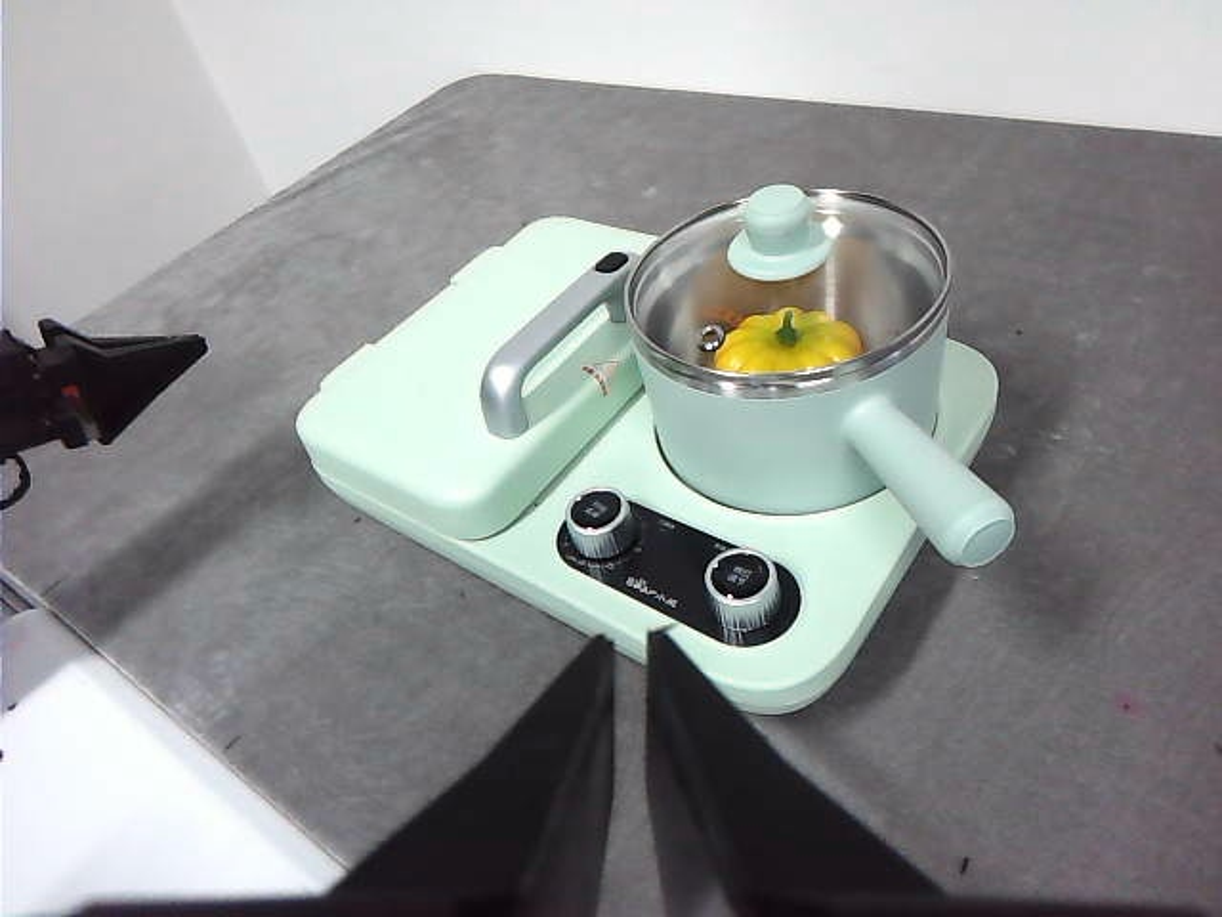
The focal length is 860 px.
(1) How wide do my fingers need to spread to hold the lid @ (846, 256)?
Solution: 95 mm
